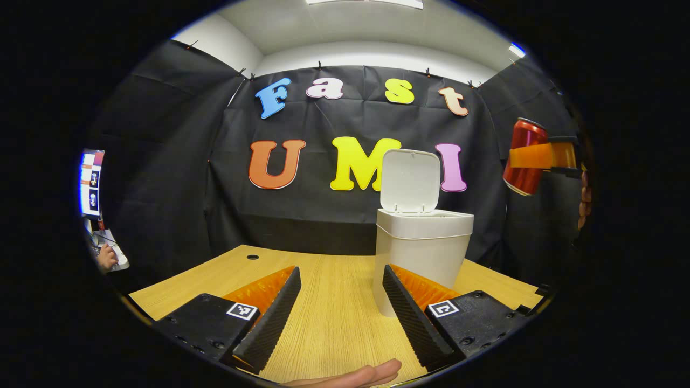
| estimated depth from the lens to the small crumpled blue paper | Not in the image. |
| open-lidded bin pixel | (420, 253) |
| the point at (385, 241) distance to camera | 33.6cm. |
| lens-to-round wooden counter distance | Not in view. |
